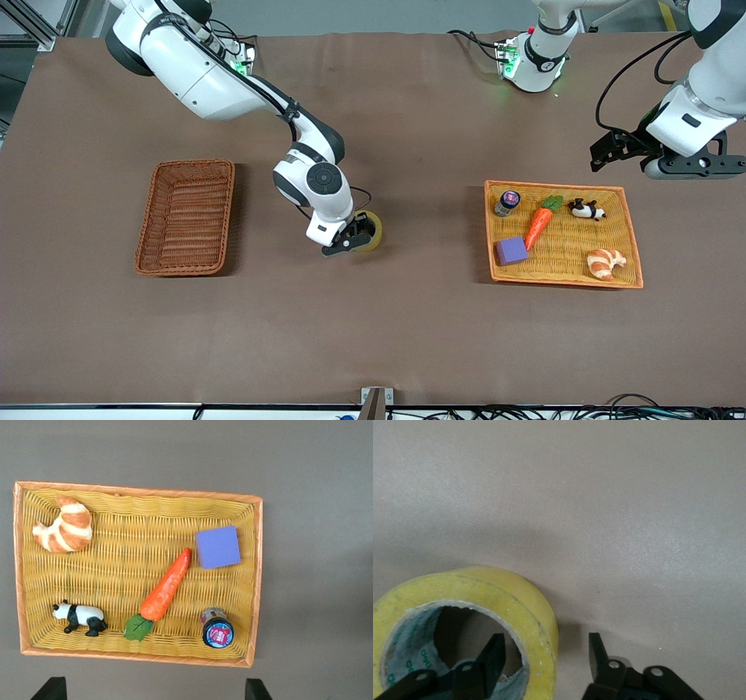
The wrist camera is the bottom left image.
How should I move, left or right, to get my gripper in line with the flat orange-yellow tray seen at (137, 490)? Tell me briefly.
My answer: left.
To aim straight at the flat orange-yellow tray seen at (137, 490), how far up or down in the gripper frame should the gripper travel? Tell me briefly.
Just 6.9 inches up.
